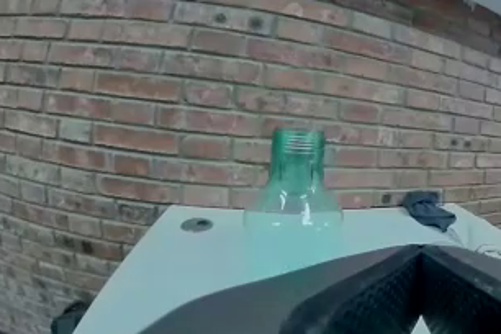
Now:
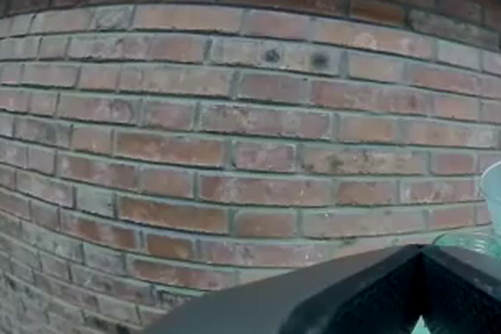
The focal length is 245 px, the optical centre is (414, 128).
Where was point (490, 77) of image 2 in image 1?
[400, 46]
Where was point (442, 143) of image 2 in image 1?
[351, 95]
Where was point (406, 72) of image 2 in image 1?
[325, 36]
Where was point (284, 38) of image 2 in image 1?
[230, 5]
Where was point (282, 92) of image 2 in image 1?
[225, 46]
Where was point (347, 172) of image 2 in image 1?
[271, 111]
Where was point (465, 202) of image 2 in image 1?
[369, 146]
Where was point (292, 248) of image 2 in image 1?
[225, 168]
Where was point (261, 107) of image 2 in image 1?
[209, 56]
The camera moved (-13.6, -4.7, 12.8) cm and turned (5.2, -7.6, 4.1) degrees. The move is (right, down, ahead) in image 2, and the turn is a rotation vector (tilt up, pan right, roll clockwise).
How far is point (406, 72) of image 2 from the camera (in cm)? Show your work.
In image 1: (325, 36)
Lens distortion: too large to triangulate
Estimated depth ≈ 46.1 cm
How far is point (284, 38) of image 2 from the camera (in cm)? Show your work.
In image 1: (230, 5)
Lens distortion: too large to triangulate
Estimated depth ≈ 38.0 cm
